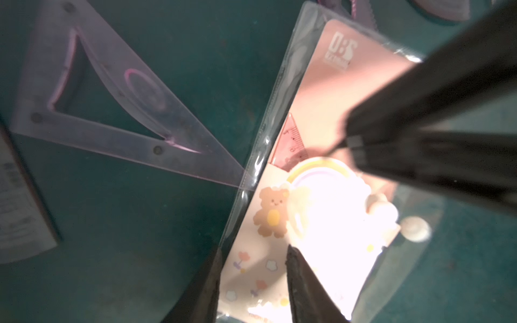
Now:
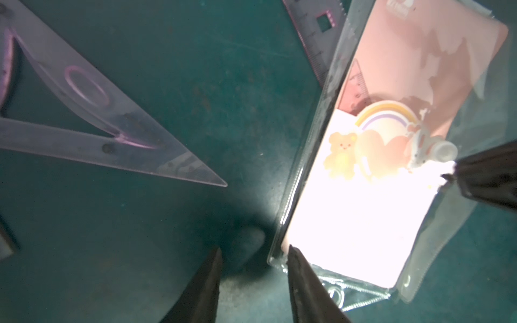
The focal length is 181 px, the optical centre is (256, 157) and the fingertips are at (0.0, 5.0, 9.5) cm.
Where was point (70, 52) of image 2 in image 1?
[132, 55]
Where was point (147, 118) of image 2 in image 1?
[199, 124]
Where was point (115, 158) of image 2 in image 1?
[165, 160]
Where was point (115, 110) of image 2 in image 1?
[170, 115]
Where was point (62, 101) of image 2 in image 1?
[118, 102]
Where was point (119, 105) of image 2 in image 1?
[174, 110]
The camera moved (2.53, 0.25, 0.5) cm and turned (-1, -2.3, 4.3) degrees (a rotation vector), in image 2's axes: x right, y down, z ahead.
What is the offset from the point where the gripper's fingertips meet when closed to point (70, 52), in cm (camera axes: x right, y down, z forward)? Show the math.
Same point in image 1: (132, 55)
Lens distortion: small
With the camera's turn undone = (132, 55) rotated by (1, 2.3, -4.3) degrees = (134, 63)
Shift in x = 134 - 70 = 64 px
Pixels from centre = 134 - 256 = -122 px
Depth = (focal length * move right - pixels from centre * move ahead) / shift = (181 * 2.53 - (-122) * 0.5) / 64 = (457.93 - (-61)) / 64 = 518.93 / 64 = 8.1 cm
Right of the camera ≈ -8.4 cm
Down from the camera ≈ -4.4 cm
From the fingertips = (right, down, depth) - fingertips = (-8.4, -4.4, 8.1) - (0.0, 5.0, 9.5) = (-8.4, -9.4, -1.4) cm
Between the fingers? no
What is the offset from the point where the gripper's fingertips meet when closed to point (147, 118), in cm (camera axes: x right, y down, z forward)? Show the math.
Same point in image 1: (199, 124)
Lens distortion: small
With the camera's turn undone = (199, 124) rotated by (1, 2.3, -4.3) degrees = (204, 125)
Shift in x = 204 - 147 = 57 px
Pixels from centre = 204 - 256 = -52 px
Depth = (focal length * move right - pixels from centre * move ahead) / shift = (181 * 2.53 - (-52) * 0.5) / 57 = (457.93 - (-26)) / 57 = 483.93 / 57 = 8.5 cm
Right of the camera = (x - centre x) * depth / focal length = (147 - 256) * 8.5 / 181 = -5.1 cm
Down from the camera = (y - centre y) * depth / focal length = (118 - 157) * 8.5 / 181 = -1.8 cm
From the fingertips = (right, down, depth) - fingertips = (-5.1, -1.8, 8.5) - (0.0, 5.0, 9.5) = (-5.1, -6.8, -1.0) cm
Between the fingers? no
